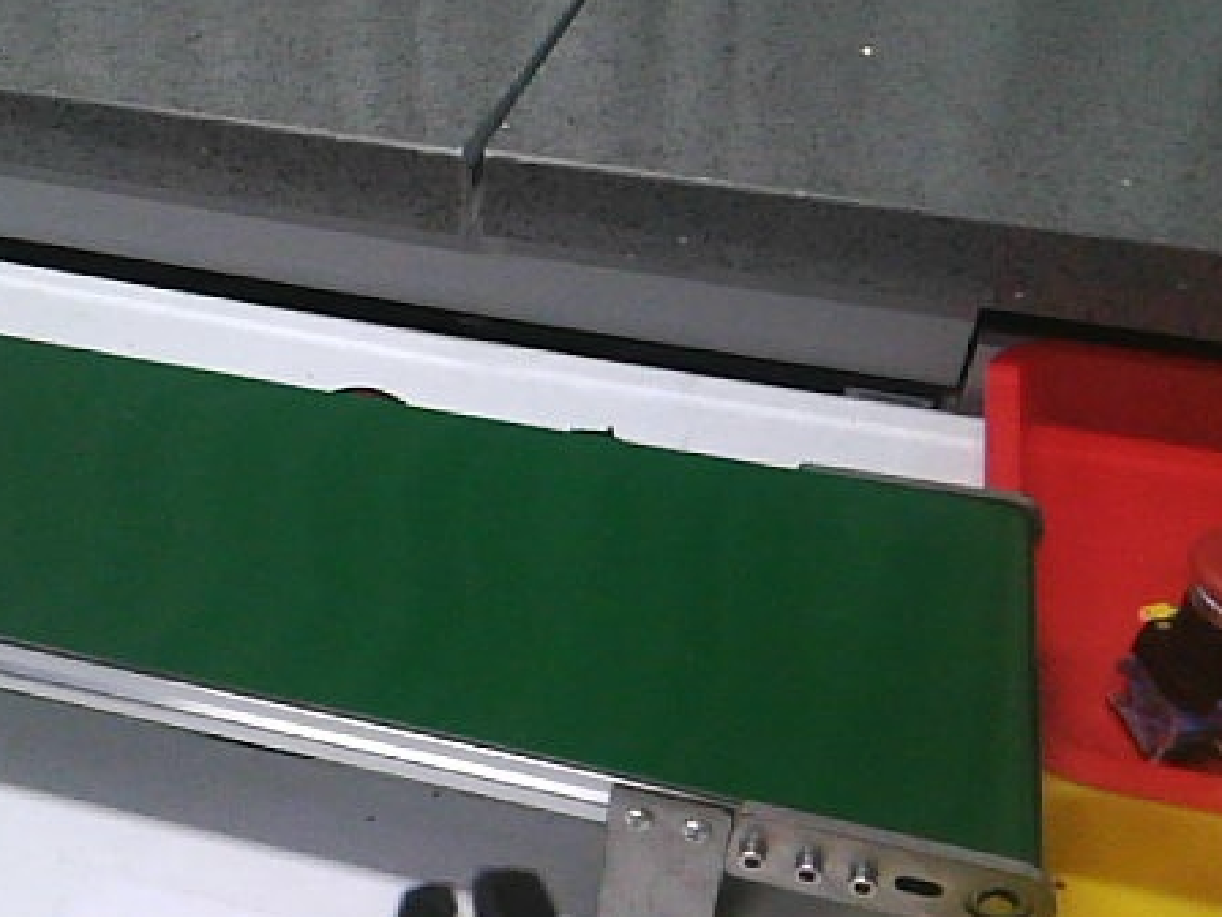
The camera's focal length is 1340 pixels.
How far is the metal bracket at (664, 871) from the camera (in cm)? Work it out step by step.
Actual size ≈ 3.1 cm
Edge pixels: (605, 859), (718, 882)
Apparent size = √((718 − 605)² + (882 − 859)²) = 115 px
Distance = focal length × actual size ÷ apparent size = 1340 × 3.1 ÷ 115 = 36.1 cm
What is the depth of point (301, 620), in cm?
40.6
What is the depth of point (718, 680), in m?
0.39
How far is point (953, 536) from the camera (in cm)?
43.0
